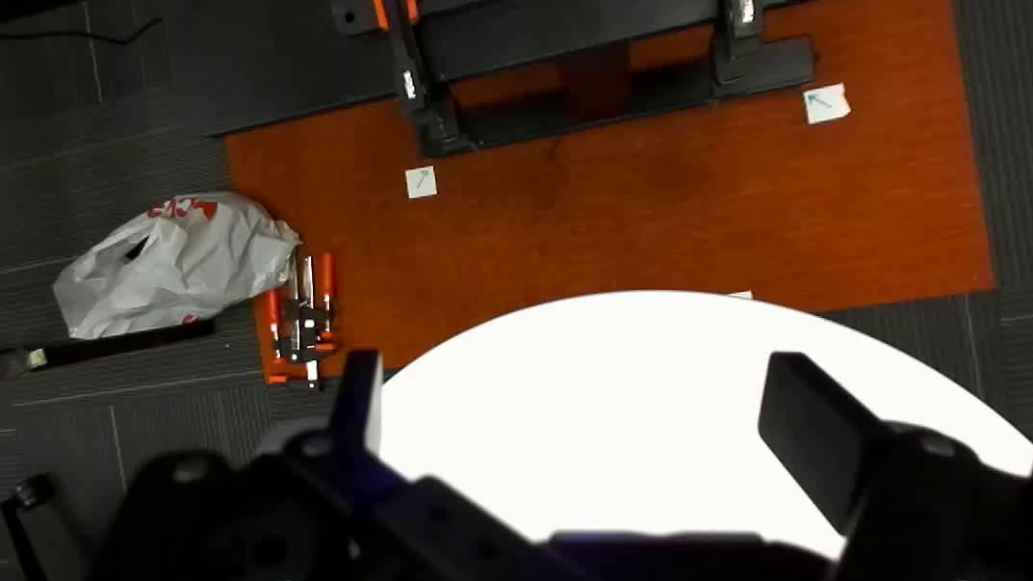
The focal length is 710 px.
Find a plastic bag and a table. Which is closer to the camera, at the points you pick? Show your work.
Plastic bag: at (181, 265), depth ~ 115.8 cm
Table: at (634, 354), depth ~ 48.5 cm
Comparison: 48.5 < 115.8
Closer to the camera: table
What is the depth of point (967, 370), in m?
1.075
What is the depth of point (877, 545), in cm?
8.5
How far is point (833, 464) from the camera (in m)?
0.131
